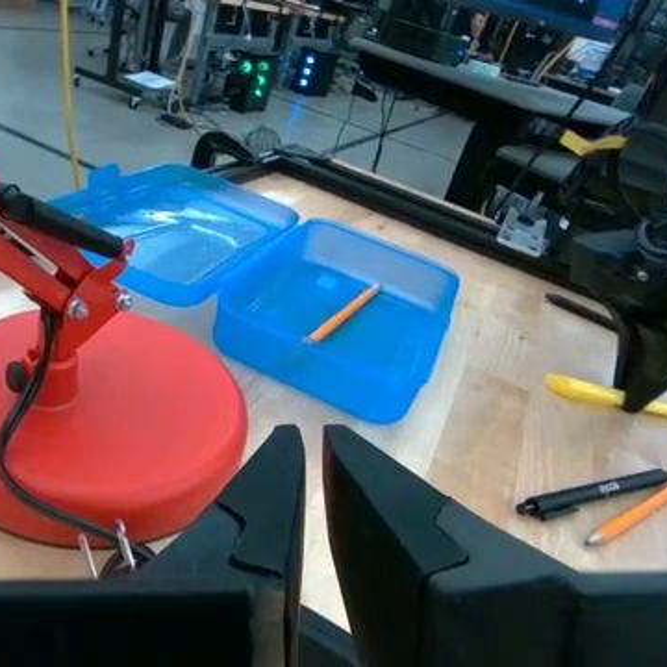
From the jaws, how far left or right is the yellow marker @ <577, 390>?
[1] left 23 cm
[2] right 23 cm

2

From the jaws, how far left or right is the orange pencil @ <636, 515>?
[1] left 21 cm
[2] right 21 cm

2

From the jaws, how far left or right is the black pen @ <549, 506>?
[1] left 15 cm
[2] right 15 cm

2

Along the tool's pointing axis, how far past the tip is the black pen @ <549, 506>?
[1] 18 cm
[2] 4 cm
[3] 9 cm

1

Let me know the depth of the yellow marker @ <577, 390>.
[1] 87 cm
[2] 45 cm

2

In the image, to point at the orange pencil @ <636, 515>, up or down for the end effector?
[1] down
[2] up

1

In gripper-forward terms, how far away is the orange pencil @ <636, 515> from the tips?
[1] 5 cm
[2] 9 cm
[3] 19 cm
[4] 2 cm

3

In the gripper's frame of reference, is the black pen @ <549, 506> up or down from the jaws' axis, and how much?
[1] down 14 cm
[2] up 14 cm

1

